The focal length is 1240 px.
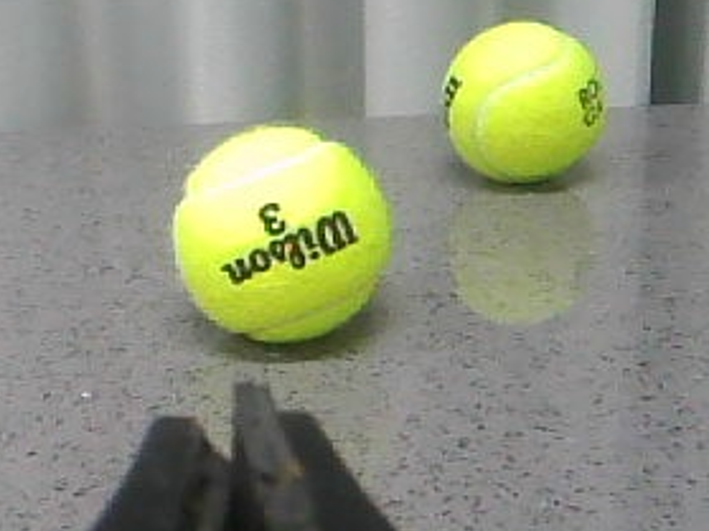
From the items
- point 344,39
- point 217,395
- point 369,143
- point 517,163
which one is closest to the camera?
point 217,395

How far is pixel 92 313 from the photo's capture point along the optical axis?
0.422 meters

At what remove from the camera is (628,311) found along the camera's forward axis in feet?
1.366

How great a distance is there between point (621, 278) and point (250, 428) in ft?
1.131

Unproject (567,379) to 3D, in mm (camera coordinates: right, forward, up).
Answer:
(61, 372, -33)

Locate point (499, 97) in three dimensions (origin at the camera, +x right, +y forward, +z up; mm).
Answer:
(59, 514, 68)

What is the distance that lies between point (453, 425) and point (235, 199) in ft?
0.299

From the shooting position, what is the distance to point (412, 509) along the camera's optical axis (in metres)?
0.307

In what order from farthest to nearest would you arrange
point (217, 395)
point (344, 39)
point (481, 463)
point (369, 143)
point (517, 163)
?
point (344, 39)
point (369, 143)
point (517, 163)
point (217, 395)
point (481, 463)

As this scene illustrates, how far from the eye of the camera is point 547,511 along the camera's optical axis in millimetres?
306

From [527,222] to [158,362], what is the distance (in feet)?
0.585

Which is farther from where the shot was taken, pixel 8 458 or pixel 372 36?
pixel 372 36

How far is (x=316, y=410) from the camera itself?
1.163 ft

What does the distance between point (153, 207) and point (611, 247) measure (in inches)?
7.58

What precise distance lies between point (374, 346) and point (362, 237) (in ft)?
0.129

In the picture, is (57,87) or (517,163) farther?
(57,87)

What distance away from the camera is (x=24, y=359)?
391mm

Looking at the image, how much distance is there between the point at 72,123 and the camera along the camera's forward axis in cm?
68.4

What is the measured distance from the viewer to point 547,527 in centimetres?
30.0

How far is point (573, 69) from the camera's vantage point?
51.8 centimetres

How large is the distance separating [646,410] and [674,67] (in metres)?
0.375

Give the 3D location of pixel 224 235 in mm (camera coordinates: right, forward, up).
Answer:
(-38, 367, 9)

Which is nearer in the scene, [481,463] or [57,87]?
[481,463]
